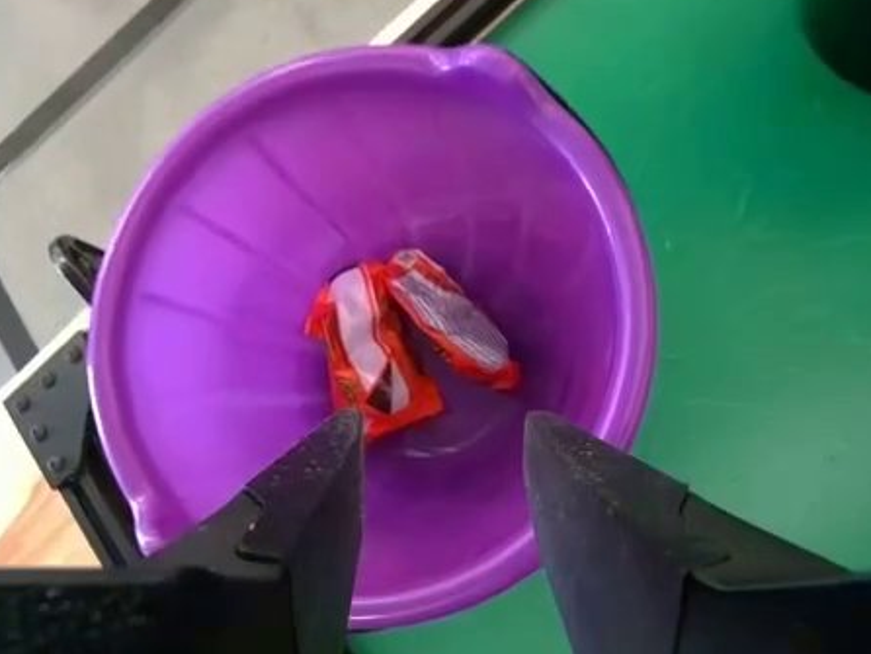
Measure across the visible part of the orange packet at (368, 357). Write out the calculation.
Actual size ~ 7.4 cm
Opposite edges: (334, 278), (399, 429)
Size in the image = sqrt((399 - 334)**2 + (429 - 278)**2) = 164 px
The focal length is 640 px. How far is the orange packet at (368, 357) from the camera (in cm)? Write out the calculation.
Distance from the camera = focal length * actual size / size in the image = 640 * 7.4 / 164 = 28.9 cm
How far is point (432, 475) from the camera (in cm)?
28.3
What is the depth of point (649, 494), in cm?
7.4
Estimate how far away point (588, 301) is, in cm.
19.4
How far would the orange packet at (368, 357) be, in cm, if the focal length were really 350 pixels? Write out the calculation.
Distance from the camera = focal length * actual size / size in the image = 350 * 7.4 / 164 = 15.8 cm
